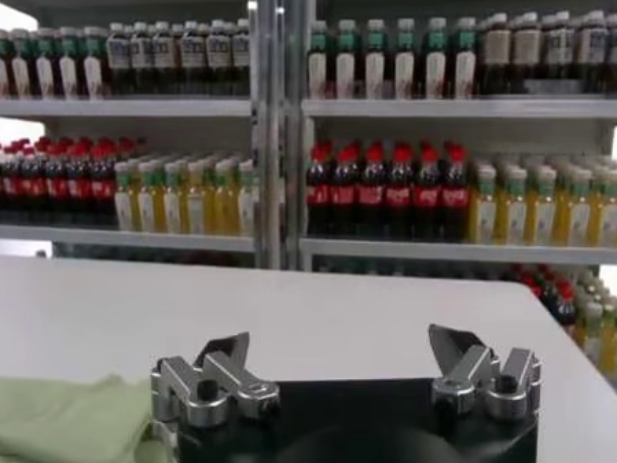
the camera and the surface at (309, 335) more than 20 cm apart? yes
is the surface at (430, 210) further away than 47 cm from cam yes
Find the depth of the surface at (183, 349). Use cm. 51.3
In three-dimensional space, how far apart are the surface at (430, 210) and the surface at (116, 452) (cm)? 96.9
Could you tell me how far apart the surface at (568, 7) and the surface at (309, 335) really are (cm)? 131.2
closer to camera: the surface at (84, 66) or the surface at (116, 452)? surface at (116, 452)
closest to cam between the surface at (15, 425) and the surface at (568, 7)? surface at (15, 425)
